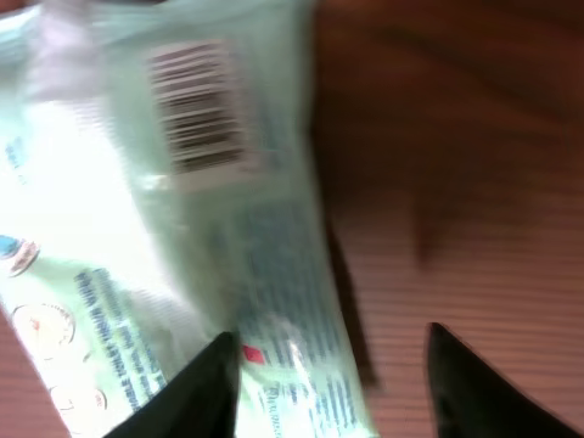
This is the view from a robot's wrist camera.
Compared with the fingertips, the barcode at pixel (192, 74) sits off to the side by 2.9 cm to the left.
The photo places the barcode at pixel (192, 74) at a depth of 8.9 cm.
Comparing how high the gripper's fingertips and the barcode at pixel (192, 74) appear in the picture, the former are lower.
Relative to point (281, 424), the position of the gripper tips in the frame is higher.
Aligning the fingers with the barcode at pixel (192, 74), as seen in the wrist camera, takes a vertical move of 6.3 cm up.
